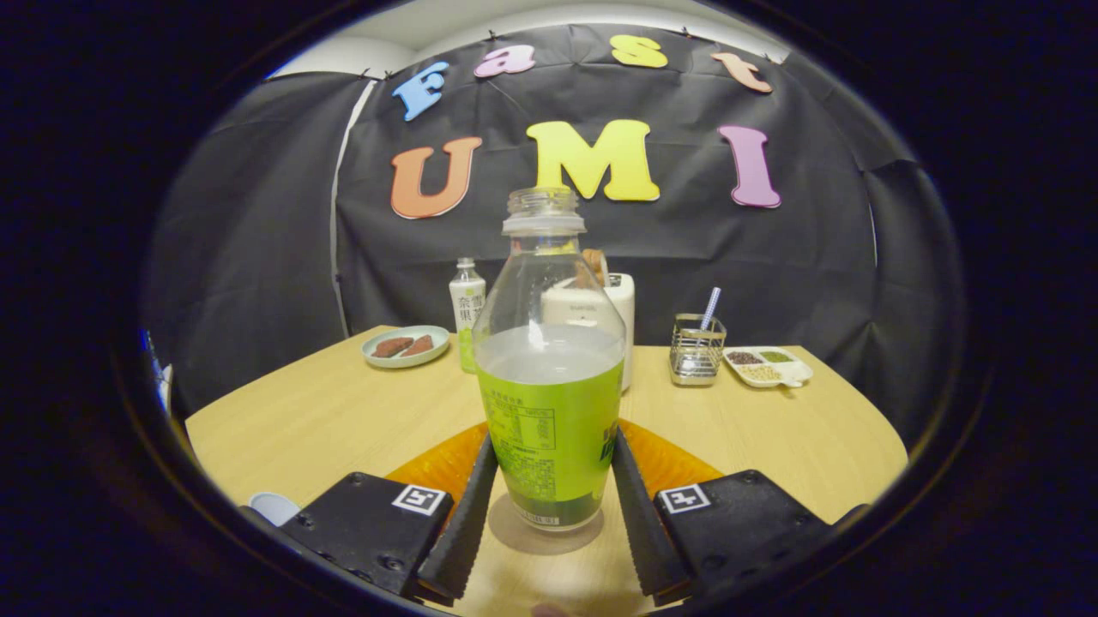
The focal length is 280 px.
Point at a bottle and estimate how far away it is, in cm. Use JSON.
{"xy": [546, 352], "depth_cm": 9.1}
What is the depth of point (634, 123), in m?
0.535
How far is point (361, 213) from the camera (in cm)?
70.7
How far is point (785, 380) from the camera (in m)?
0.308
